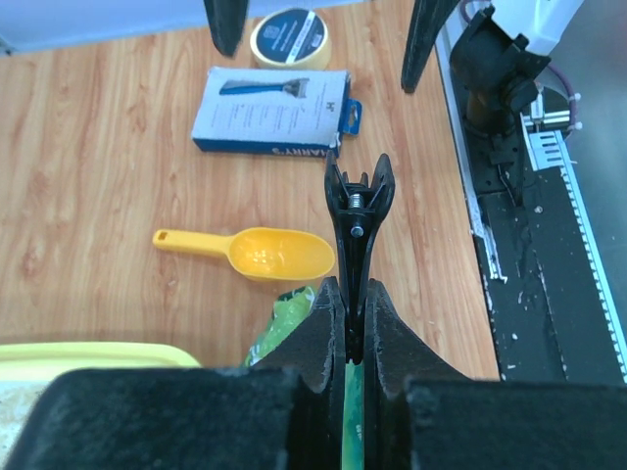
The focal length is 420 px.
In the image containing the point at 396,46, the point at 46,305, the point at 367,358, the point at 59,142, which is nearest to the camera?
the point at 367,358

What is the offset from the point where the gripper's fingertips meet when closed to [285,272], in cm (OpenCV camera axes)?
(-4.4, 2.2, 31.6)

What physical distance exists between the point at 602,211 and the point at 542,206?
6.6 centimetres

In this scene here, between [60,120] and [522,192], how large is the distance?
650 mm

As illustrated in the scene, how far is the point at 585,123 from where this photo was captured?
1.606ft

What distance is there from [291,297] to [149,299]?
30.2cm

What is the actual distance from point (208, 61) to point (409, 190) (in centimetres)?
36.7

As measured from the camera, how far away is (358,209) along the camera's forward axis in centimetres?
14.3

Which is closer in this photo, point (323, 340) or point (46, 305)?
point (323, 340)

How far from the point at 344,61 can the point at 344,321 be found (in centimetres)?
56.4

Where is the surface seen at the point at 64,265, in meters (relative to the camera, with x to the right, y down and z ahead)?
(-0.312, 0.039, 0.566)

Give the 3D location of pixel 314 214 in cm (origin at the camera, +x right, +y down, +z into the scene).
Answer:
(0.3, -2.4, 52.2)

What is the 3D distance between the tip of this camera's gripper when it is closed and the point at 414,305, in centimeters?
33.0

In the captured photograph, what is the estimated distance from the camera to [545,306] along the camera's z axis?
427 mm

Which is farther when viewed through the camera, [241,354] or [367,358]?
[241,354]

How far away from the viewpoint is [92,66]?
0.69m

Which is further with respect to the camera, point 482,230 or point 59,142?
point 59,142

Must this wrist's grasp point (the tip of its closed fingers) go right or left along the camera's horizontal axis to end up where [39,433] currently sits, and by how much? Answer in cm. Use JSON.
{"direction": "left", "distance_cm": 3.5}

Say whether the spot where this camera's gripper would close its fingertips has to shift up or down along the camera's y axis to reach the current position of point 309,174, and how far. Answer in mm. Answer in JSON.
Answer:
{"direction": "up", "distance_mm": 95}

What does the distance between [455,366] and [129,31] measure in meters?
0.74

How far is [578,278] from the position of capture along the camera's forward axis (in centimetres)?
42.6

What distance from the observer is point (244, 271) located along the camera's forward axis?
1.532 ft

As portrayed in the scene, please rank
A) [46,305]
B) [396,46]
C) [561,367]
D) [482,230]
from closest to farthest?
[561,367] → [482,230] → [46,305] → [396,46]

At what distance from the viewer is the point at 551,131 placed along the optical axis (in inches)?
19.56

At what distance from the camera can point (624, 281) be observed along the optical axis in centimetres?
41.6

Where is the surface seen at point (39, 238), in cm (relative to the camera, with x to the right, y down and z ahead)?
(-35.4, 0.5, 58.9)

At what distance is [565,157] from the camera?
48.0cm
